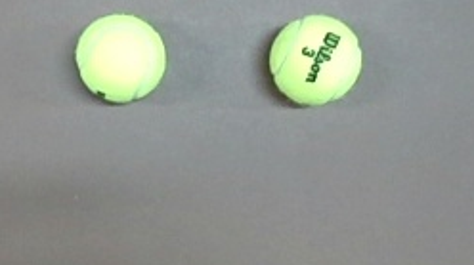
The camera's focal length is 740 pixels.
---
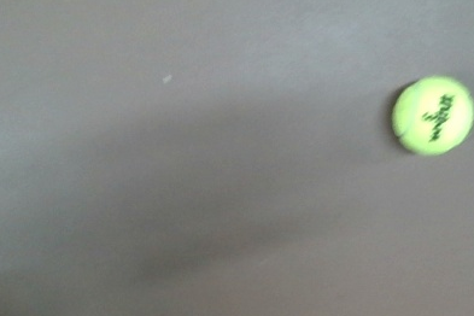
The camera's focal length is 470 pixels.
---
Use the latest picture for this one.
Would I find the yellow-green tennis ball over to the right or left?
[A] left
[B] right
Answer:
B
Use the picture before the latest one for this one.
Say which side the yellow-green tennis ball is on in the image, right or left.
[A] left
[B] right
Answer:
A
